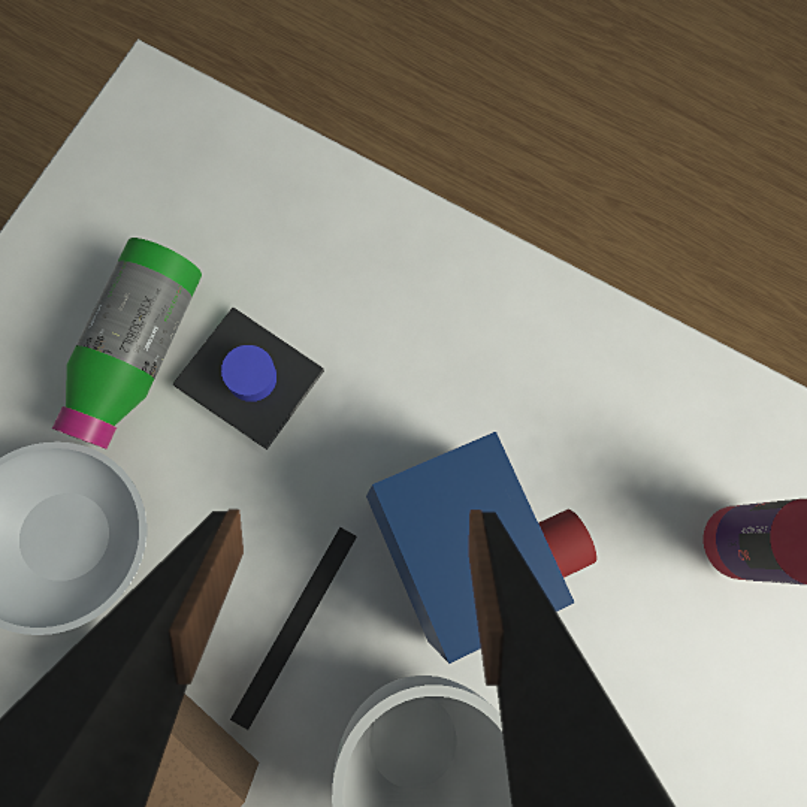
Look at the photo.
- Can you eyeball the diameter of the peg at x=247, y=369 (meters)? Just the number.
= 0.029
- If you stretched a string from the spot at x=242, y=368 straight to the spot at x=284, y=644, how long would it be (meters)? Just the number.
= 0.157
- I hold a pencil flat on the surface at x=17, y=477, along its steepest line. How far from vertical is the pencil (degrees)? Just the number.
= 46
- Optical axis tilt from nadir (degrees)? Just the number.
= 13
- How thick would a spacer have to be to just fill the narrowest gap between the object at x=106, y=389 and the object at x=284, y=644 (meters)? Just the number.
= 0.132
